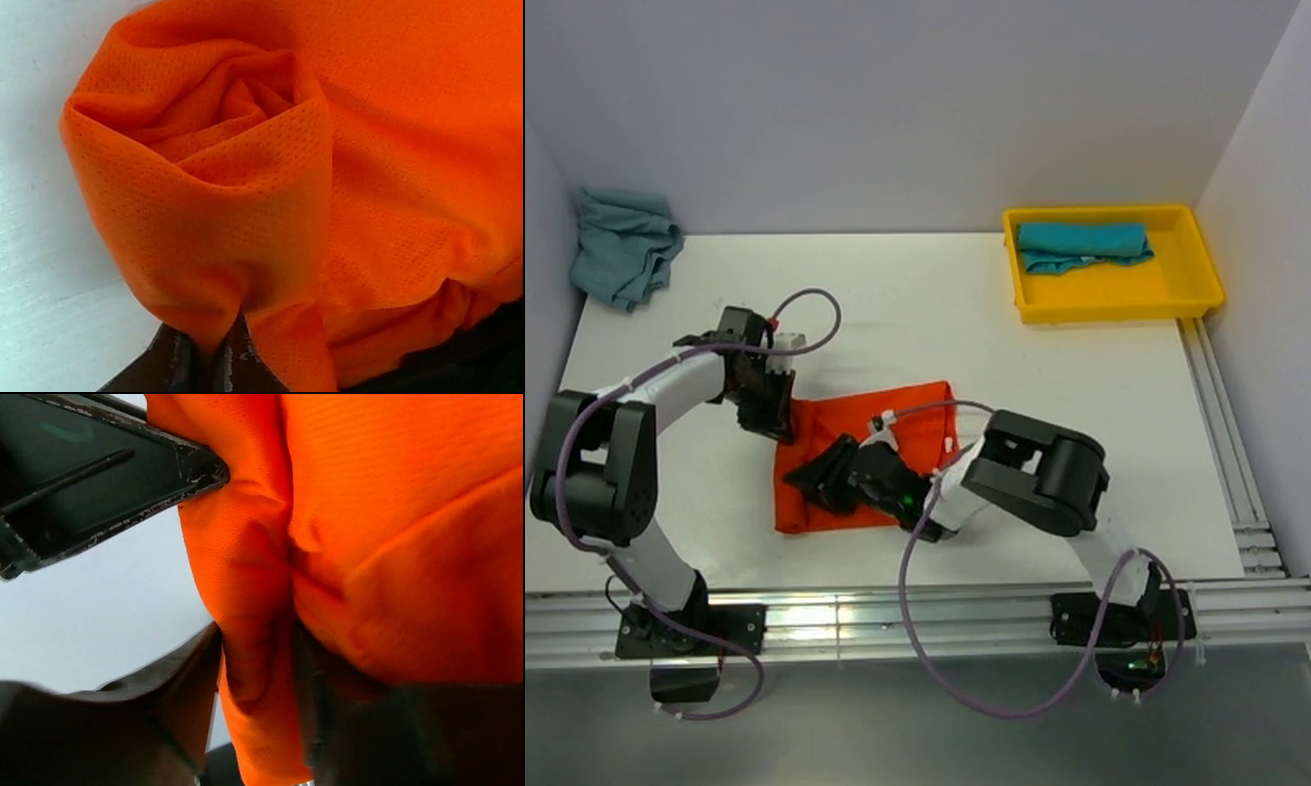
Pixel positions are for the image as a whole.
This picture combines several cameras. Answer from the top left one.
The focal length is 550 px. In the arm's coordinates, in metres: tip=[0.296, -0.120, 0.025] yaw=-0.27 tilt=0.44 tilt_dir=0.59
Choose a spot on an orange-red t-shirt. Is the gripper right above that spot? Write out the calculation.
Orange-red t-shirt: at (462, 100)
Going straight down, the gripper lands at: (198, 288)
Gap right in the image ≈ 0.073 m
Gap up in the image ≈ 0.052 m
Image right, in the arm's axes = (cos(yaw), sin(yaw)) = (cos(-0.27), sin(-0.27)) = (0.964, -0.267)
Image up, in the arm's axes = (-sin(yaw), cos(yaw)) = (0.267, 0.964)
Move = gap right × image right + gap up × image up = 0.073 × (0.964, -0.267) + 0.052 × (0.267, 0.964) = (0.084, 0.031) m
New position = tip + move = (0.296, -0.120) + (0.084, 0.031) = (0.380, -0.089) m
Distance to move = √(0.084² + 0.031²) = 0.090 m
Lined up (within 0.02 m)? 0.090 ≥ 0.02, so no
